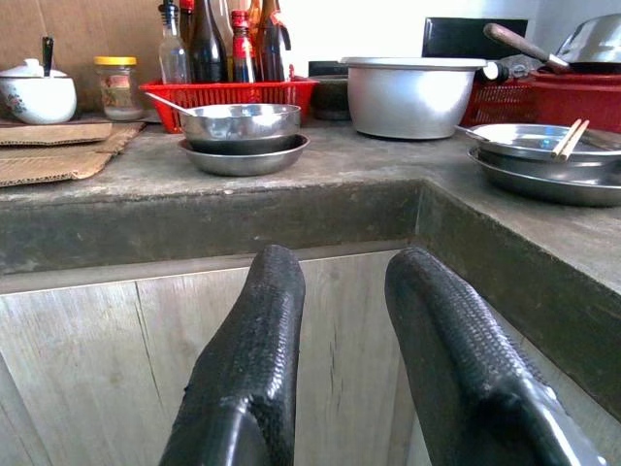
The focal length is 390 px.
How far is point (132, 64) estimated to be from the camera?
0.762 metres

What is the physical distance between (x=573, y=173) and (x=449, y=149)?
24.1 centimetres

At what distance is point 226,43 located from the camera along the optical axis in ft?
2.345

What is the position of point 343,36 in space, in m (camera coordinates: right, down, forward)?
(0.077, -0.438, 0.905)

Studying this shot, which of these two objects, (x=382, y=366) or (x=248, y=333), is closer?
(x=248, y=333)

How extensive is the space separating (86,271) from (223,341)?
0.412 m

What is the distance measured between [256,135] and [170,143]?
256 mm

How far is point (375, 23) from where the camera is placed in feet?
2.980

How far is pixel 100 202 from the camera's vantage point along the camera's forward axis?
38.4 cm

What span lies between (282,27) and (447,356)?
736 mm

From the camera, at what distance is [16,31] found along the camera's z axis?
2.510 ft

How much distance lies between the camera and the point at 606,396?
25.4cm

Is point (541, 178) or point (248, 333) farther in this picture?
point (541, 178)

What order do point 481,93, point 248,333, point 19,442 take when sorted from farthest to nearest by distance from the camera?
1. point 481,93
2. point 19,442
3. point 248,333

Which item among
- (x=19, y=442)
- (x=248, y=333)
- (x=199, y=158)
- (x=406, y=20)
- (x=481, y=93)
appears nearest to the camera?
(x=248, y=333)

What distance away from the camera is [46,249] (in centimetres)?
39.2

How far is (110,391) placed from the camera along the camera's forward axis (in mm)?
479

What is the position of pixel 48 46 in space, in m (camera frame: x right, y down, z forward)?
(-0.438, -0.301, 0.657)

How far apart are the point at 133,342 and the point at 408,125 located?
0.495 metres

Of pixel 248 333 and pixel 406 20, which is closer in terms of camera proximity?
pixel 248 333

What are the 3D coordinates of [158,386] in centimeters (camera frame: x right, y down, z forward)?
(-19.0, 20.0, 49.1)

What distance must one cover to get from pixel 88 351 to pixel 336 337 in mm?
296

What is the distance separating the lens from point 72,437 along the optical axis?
49.7cm
